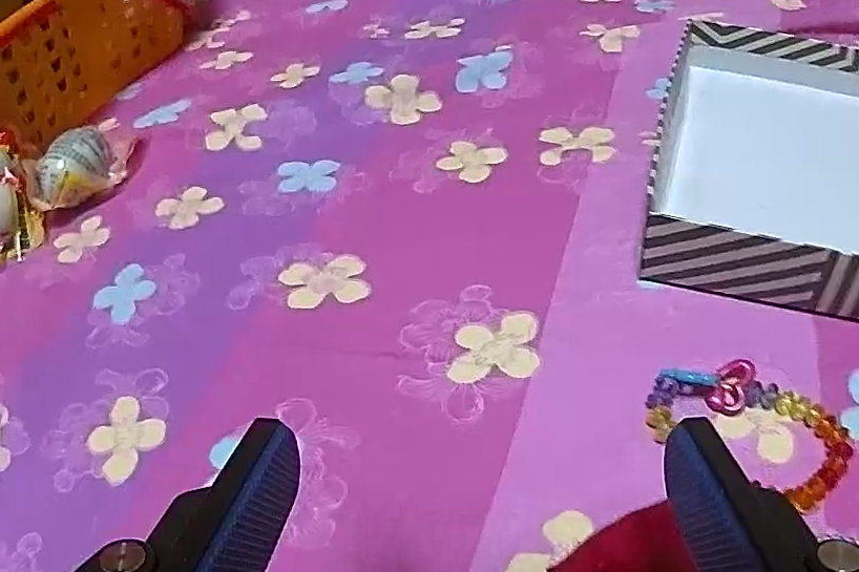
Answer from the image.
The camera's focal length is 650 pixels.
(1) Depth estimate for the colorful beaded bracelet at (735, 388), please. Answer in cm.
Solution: 22.7 cm
